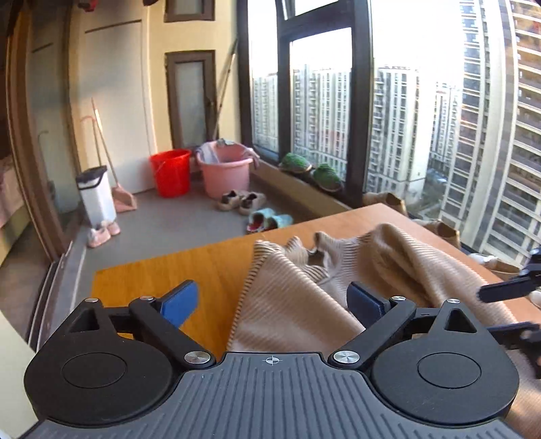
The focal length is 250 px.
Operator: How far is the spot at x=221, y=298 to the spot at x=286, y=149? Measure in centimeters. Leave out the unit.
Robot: 157.2
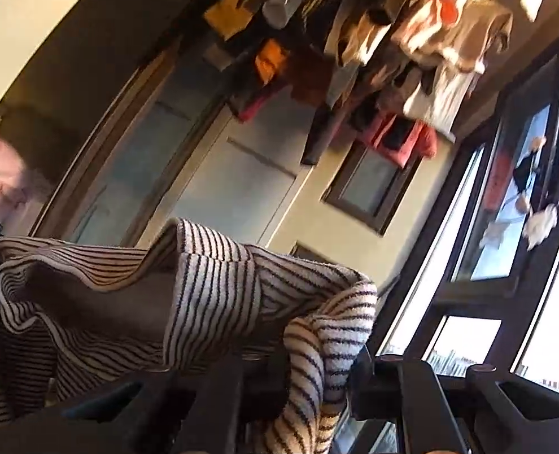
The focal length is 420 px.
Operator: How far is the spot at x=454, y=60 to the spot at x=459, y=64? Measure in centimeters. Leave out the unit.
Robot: 2.1
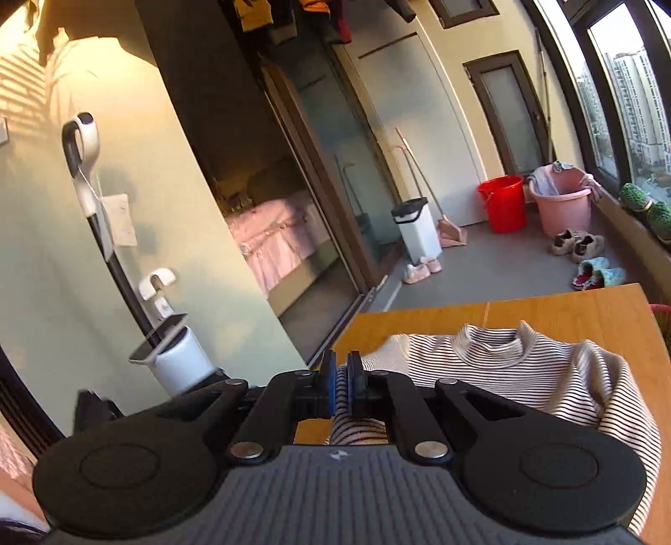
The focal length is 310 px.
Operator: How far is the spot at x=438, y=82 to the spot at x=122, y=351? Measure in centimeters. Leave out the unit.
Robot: 232.3
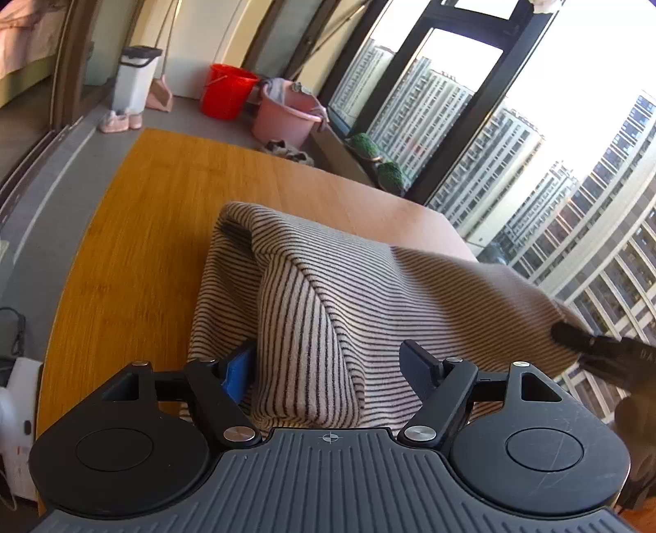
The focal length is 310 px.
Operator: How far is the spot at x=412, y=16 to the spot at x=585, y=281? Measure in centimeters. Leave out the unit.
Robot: 175.8
